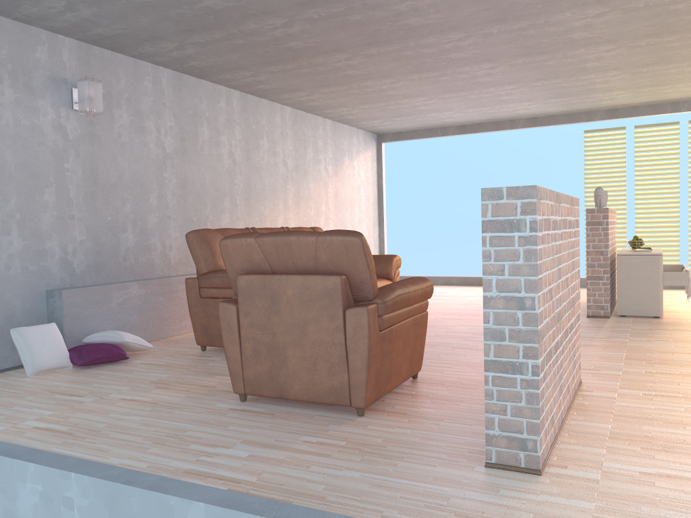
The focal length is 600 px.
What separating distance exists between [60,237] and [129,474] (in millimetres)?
3118

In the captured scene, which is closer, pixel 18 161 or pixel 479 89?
pixel 18 161

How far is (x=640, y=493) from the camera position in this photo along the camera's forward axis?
2.02 meters

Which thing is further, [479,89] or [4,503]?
[479,89]

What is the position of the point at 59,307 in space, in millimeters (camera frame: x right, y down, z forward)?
(-2106, 355, 4400)

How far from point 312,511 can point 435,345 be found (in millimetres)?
3084

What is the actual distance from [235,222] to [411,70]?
2.43m

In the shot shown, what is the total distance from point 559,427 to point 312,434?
3.59ft

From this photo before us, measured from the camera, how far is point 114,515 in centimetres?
191

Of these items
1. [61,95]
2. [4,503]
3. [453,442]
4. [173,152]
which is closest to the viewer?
[4,503]

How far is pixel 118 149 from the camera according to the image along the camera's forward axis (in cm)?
507

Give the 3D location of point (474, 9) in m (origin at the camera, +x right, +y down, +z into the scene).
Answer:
(0.93, -1.79, 4.28)

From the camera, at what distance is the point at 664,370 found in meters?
3.66

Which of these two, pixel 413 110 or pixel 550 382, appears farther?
pixel 413 110

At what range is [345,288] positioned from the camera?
2890mm

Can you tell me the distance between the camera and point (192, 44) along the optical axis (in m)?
4.91

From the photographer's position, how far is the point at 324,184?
827 centimetres

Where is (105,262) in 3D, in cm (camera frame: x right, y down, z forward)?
(-198, 3, 495)

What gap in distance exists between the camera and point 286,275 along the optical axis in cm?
299

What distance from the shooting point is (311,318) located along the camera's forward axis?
2.94m

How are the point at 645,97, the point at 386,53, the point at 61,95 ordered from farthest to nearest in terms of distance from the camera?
the point at 645,97, the point at 386,53, the point at 61,95

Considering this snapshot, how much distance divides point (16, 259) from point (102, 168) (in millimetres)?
1055

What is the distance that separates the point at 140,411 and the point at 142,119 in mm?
3075
